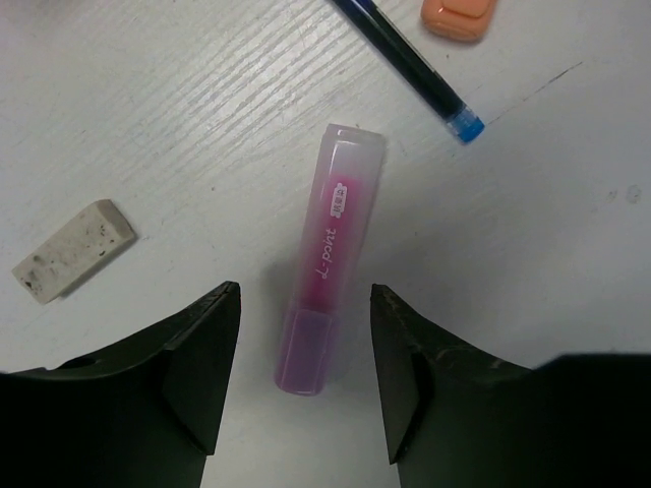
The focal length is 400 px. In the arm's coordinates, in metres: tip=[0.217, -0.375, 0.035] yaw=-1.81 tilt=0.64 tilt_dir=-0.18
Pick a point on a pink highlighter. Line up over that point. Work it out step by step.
Pink highlighter: pixel (331, 253)
Spot straight below the gripper: (307, 278)
Error right in the picture ≈ 0.010 m
Error up in the picture ≈ 0.011 m
Picture right, in the arm's axes = (cos(yaw), sin(yaw)) = (cos(-1.81), sin(-1.81)) = (-0.237, -0.972)
Picture up, in the arm's axes = (-sin(yaw), cos(yaw)) = (0.972, -0.237)
Move = error right · picture right + error up · picture up = 0.010 · (-0.237, -0.972) + 0.011 · (0.972, -0.237) = (0.008, -0.012) m
Goal = tip + move = (0.217, -0.375) + (0.008, -0.012) = (0.225, -0.387) m
Distance to move = √(0.008² + (-0.012)²) = 0.014 m
Lined up before the move (within 0.02 m)? 0.014 < 0.02, so yes
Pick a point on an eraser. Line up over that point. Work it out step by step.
Eraser: pixel (74, 250)
Spot straight below the gripper: (307, 278)
Error right in the picture ≈ -0.101 m
Error up in the picture ≈ 0.009 m
Picture right, in the arm's axes = (cos(yaw), sin(yaw)) = (cos(-1.81), sin(-1.81)) = (-0.237, -0.972)
Picture up, in the arm's axes = (-sin(yaw), cos(yaw)) = (0.972, -0.237)
Move = error right · picture right + error up · picture up = -0.101 · (-0.237, -0.972) + 0.009 · (0.972, -0.237) = (0.033, 0.096) m
Goal = tip + move = (0.217, -0.375) + (0.033, 0.096) = (0.250, -0.279) m
Distance to move = √(0.033² + 0.096²) = 0.102 m
Lined up before the move (within 0.02 m)? 0.102 ≥ 0.02, so no
